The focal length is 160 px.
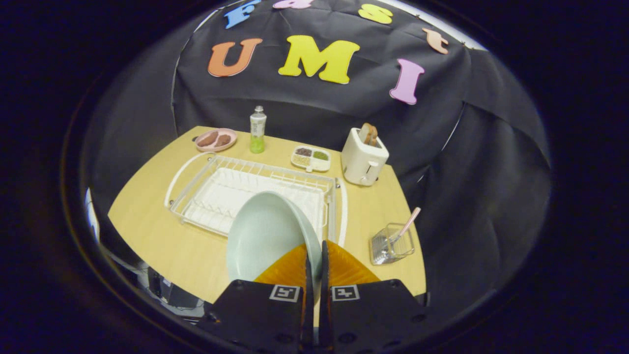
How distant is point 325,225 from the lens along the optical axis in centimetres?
42.2

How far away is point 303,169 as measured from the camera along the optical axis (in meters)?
0.61

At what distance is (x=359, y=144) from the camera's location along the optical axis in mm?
542

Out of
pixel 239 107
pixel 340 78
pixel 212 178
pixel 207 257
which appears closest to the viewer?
pixel 207 257

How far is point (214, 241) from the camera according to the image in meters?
0.30

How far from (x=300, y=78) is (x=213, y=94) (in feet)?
1.68

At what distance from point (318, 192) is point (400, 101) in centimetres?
68.8

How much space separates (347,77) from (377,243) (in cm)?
78.9

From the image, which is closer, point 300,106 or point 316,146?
point 300,106

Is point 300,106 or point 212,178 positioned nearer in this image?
point 212,178

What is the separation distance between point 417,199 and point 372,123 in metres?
0.66

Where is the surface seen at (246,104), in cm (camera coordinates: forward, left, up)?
(67.7, 38.0, 46.5)

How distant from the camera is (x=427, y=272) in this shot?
1.824 feet

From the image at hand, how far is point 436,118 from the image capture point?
0.66 meters

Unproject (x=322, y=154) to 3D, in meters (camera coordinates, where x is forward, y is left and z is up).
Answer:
(0.721, -0.016, 0.141)

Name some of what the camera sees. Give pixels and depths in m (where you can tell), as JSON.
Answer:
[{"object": "wooden table", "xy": [147, 221]}, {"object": "small divided tray", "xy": [311, 158], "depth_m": 0.675}, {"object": "green-bottomed bottle", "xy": [257, 130], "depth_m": 0.540}, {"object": "pink-handled spoon", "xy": [408, 224]}, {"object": "pale green plate", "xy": [263, 236]}, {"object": "white toaster", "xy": [363, 157], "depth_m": 0.527}]

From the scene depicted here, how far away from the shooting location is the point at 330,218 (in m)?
0.40

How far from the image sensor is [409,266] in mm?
354
